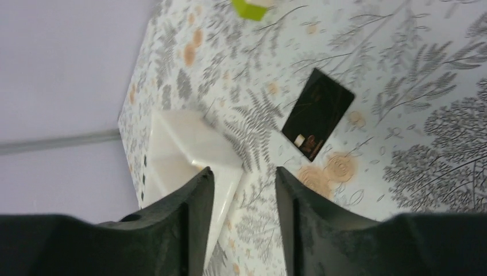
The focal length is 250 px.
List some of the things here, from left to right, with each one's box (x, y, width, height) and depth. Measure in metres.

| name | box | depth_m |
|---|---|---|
| white box | [142, 110, 101, 157] | 0.330 |
| black card | [282, 68, 73, 94] | 0.245 |

